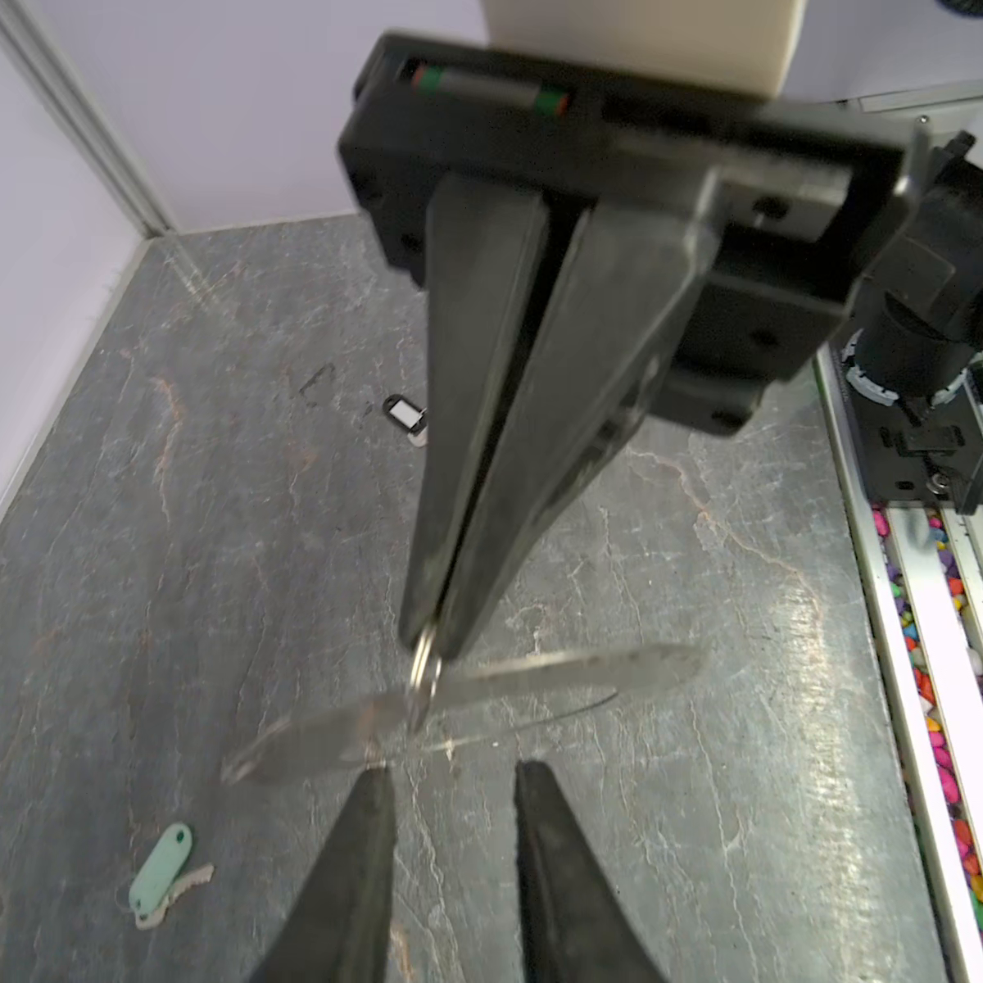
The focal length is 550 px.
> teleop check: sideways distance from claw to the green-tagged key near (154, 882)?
18.2 cm left
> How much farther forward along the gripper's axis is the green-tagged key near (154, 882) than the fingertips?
14.2 cm
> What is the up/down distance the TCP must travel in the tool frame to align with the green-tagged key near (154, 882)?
27.8 cm down
